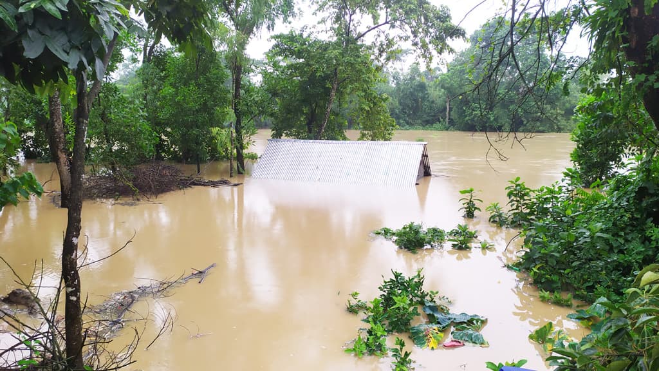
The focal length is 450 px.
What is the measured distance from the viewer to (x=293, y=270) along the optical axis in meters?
5.48

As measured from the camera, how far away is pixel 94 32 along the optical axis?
1837 mm

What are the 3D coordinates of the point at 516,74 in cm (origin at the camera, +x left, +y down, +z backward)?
(-1284, -762, -3064)

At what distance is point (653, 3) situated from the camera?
2.49 metres

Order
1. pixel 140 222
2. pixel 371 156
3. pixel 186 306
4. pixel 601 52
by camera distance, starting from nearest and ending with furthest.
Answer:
1. pixel 601 52
2. pixel 186 306
3. pixel 140 222
4. pixel 371 156

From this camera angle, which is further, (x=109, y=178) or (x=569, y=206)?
(x=109, y=178)

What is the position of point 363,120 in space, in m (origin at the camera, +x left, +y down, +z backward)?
(-1.24, -2.34, -16.02)

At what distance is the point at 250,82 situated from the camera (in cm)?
1387

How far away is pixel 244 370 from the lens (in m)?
3.40

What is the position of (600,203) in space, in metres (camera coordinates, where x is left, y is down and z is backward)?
(-3.09, 0.20, -5.08)

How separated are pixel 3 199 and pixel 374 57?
1306cm

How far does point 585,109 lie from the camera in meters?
4.21

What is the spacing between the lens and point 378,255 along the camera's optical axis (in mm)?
6102

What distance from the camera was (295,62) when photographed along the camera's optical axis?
1490 cm

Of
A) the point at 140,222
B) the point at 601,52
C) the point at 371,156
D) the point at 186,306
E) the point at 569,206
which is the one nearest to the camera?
the point at 601,52

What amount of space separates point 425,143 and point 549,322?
857 cm

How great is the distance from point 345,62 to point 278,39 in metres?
2.70

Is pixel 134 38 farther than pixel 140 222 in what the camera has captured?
Yes

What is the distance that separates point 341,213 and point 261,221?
152cm

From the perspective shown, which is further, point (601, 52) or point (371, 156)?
point (371, 156)

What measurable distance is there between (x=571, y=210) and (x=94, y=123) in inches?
380

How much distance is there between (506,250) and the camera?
6.29 meters

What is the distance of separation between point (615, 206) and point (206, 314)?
4398 mm
